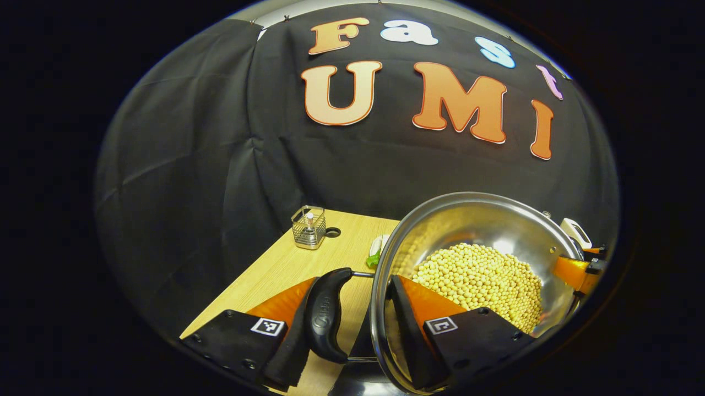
Give me the range from the camera to pixel [486, 115]. In inches, please. A rough figure will do. Tell me briefly.
16 inches, roughly.

More than 14 inches between the camera and pixel [351, 190]? (yes/no)
yes

closer one? pixel [379, 170] / pixel [429, 111]
Tell me briefly.
Pixel [429, 111] is nearer.

Depth of pixel [437, 318] from the viewer, in inches? A rough figure will do. Tell me briefly.
I'd say 3 inches.

In this picture, how far from the camera is pixel [340, 227], in inches? A rough figure will do. Tell me briefly.
Estimated at 23 inches.

Guess how far pixel [260, 131] is from the lens. In inches, please. A rough figure will do. Tell me briefly.
Roughly 26 inches from the viewpoint.

If you stretched a string from pixel [351, 190] straight to pixel [340, 227], how long would it be, in inches? A rough figure will do. Tell me briefly.
roughly 9 inches

